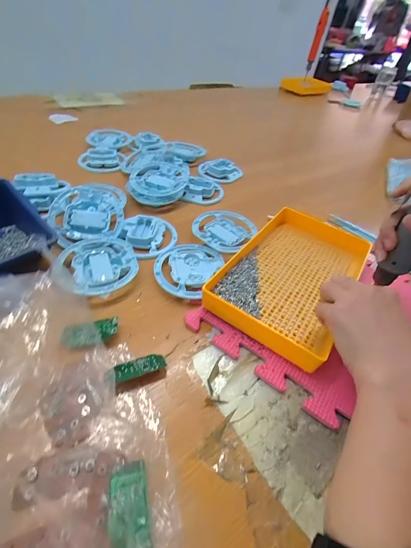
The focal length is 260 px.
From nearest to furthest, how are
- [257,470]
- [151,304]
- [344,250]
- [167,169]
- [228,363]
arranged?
[257,470] → [228,363] → [151,304] → [344,250] → [167,169]

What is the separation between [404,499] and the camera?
15.2cm

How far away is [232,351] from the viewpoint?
0.952ft

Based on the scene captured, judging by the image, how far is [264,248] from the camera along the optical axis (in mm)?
405

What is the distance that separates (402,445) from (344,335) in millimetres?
82

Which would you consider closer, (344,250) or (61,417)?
(61,417)

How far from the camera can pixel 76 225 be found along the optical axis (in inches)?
15.68

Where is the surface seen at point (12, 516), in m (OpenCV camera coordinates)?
(-0.139, 0.175, 0.189)

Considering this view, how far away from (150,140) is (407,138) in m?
0.948

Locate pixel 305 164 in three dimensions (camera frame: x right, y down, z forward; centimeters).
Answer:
(27.5, -29.9, 72.0)

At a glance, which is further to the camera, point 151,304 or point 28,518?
point 151,304

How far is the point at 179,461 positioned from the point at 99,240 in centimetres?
28.9

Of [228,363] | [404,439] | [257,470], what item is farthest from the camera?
[228,363]

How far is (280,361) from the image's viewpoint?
0.285m

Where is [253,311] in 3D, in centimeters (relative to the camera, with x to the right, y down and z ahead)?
(5.7, 4.5, 31.1)

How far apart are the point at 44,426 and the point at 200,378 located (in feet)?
0.475

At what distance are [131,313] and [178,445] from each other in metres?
0.152

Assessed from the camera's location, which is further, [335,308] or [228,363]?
[228,363]

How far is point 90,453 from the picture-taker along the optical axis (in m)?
0.216

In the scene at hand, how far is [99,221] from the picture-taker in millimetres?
403

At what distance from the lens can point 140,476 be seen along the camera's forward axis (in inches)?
8.27

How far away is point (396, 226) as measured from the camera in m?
0.272

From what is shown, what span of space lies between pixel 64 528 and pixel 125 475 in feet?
0.153
